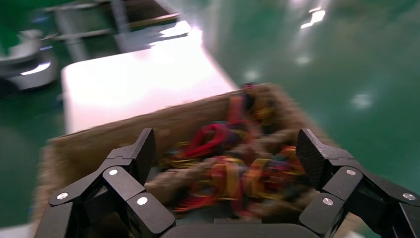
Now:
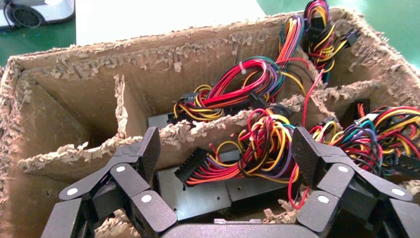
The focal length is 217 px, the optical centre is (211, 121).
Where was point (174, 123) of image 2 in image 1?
[162, 172]
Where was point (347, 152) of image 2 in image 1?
[272, 176]
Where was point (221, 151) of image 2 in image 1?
[199, 188]
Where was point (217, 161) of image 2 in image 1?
[197, 195]
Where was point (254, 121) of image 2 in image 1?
[217, 164]
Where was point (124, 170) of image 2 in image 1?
on the gripper
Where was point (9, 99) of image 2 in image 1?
[50, 168]
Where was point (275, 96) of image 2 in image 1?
[232, 144]
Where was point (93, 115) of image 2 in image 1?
hidden
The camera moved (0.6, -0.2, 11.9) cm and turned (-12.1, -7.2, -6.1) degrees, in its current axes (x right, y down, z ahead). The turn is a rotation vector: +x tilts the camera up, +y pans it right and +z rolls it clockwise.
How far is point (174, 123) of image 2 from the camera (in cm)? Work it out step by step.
Same point in image 1: (162, 172)
Lens distortion: small
Without the rotation = (162, 172) rotated by (12.1, 7.2, 6.1) degrees = (188, 121)
Shift in x = 188 - 174 = 14 px
Pixels from centre = 188 - 211 = -23 px
Depth = (focal length * move right - pixels from centre * move ahead) / shift = (217 * 0.6 - (-23) * 11.9) / 14 = (130.2 - (-273.7)) / 14 = 403.9 / 14 = 28.8 cm
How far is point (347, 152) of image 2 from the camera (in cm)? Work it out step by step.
Same point in image 1: (272, 176)
Lens distortion: small
Without the rotation = (272, 176) rotated by (12.1, 7.2, 6.1) degrees = (296, 138)
Shift in x = 296 - 347 = -51 px
Pixels from centre = 296 - 211 = 85 px
Depth = (focal length * move right - pixels from centre * move ahead) / shift = (217 * 0.6 - 85 * 11.9) / (-51) = (130.2 - 1011.5) / (-51) = -881.3 / (-51) = 17.3 cm
